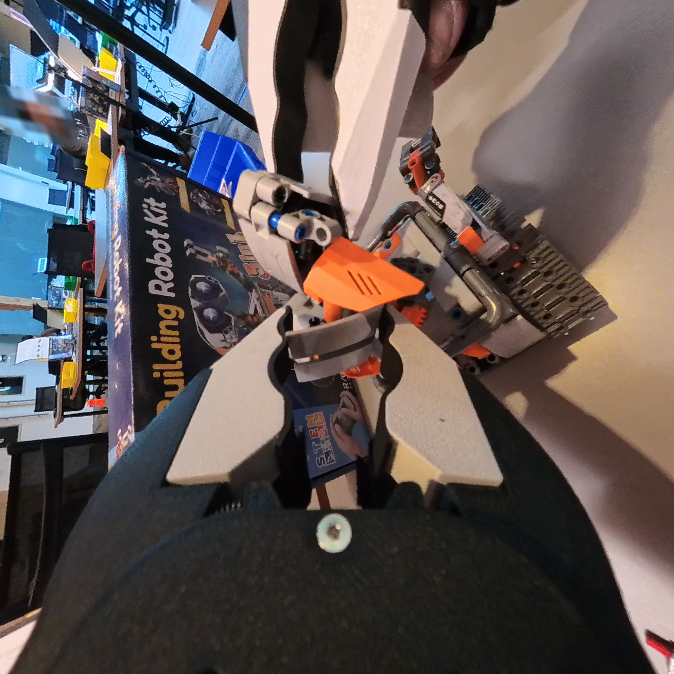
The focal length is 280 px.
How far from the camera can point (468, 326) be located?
14.7cm

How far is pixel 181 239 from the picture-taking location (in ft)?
0.827

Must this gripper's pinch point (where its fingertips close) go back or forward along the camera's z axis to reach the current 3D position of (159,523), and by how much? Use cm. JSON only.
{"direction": "back", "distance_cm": 9.8}

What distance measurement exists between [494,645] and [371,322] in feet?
0.323

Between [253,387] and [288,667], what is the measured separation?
0.058 metres

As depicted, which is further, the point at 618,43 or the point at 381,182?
the point at 618,43

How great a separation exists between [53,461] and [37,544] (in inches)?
8.44

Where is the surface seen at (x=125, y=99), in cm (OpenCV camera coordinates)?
(-168.8, -190.2, 226.1)

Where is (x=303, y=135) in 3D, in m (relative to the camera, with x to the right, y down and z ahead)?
(-0.015, -0.089, 0.125)

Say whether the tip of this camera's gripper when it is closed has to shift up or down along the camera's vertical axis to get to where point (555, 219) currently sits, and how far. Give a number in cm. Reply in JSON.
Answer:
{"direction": "up", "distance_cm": 7.4}

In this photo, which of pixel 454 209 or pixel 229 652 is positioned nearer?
pixel 229 652

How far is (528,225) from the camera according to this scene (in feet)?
0.527

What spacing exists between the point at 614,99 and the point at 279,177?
0.850 ft

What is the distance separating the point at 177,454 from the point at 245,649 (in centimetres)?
4.1

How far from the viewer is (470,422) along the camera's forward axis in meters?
0.074

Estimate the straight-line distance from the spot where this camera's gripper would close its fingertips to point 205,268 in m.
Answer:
0.165

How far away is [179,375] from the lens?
0.653 feet

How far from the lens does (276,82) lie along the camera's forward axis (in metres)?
0.110

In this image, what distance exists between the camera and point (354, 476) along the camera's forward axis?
331mm

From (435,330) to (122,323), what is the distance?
8.33 inches

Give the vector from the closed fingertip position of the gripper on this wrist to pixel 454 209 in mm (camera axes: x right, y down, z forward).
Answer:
(67, -58, 10)

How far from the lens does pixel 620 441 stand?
18.4 centimetres

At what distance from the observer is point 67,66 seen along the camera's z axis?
2026mm

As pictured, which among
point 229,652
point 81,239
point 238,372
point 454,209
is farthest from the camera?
point 81,239

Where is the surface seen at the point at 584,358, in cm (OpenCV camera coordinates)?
(17.4, 1.5, 19.9)

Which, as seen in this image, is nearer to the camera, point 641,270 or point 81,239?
point 641,270

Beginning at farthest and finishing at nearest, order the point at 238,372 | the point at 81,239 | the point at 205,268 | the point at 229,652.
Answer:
the point at 81,239 → the point at 205,268 → the point at 238,372 → the point at 229,652
